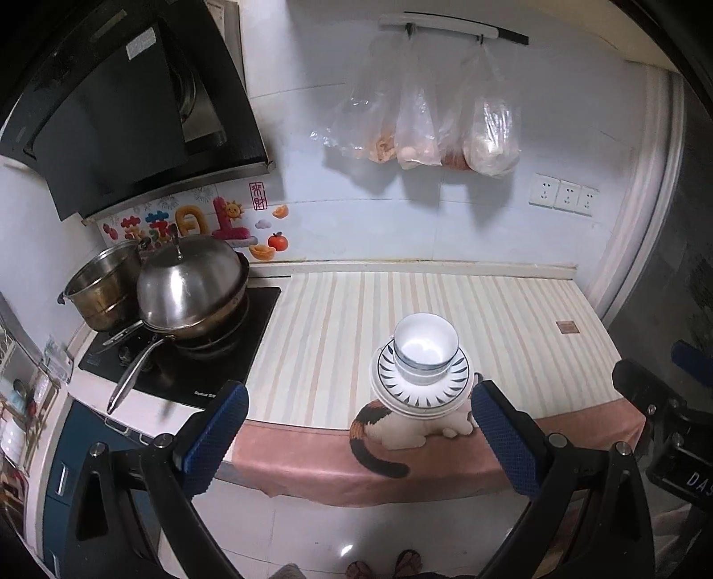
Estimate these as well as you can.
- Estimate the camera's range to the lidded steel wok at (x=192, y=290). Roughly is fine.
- Maybe 48 centimetres.
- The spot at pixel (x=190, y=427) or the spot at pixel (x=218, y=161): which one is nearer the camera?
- Pretty sure it's the spot at pixel (x=190, y=427).
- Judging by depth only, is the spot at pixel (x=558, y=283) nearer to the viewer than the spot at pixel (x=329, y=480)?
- No
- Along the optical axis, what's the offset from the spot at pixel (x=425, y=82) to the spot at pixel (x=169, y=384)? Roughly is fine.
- The spot at pixel (x=169, y=384) sits 12 centimetres further back.
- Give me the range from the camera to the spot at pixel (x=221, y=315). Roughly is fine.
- About 52 centimetres from the camera.
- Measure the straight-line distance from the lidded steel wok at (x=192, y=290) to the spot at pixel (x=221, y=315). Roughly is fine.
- ~8 centimetres
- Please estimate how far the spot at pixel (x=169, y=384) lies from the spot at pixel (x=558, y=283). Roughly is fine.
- ~118 centimetres
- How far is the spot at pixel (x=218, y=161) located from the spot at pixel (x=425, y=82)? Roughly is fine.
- About 48 centimetres.
